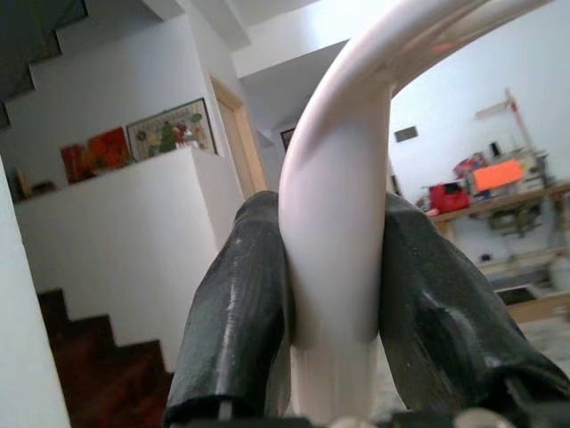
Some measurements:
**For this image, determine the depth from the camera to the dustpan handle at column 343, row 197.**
0.064 m

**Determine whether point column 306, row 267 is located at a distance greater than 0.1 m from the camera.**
nope

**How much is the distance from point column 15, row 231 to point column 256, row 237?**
0.818 m

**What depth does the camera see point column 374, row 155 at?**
0.064 m

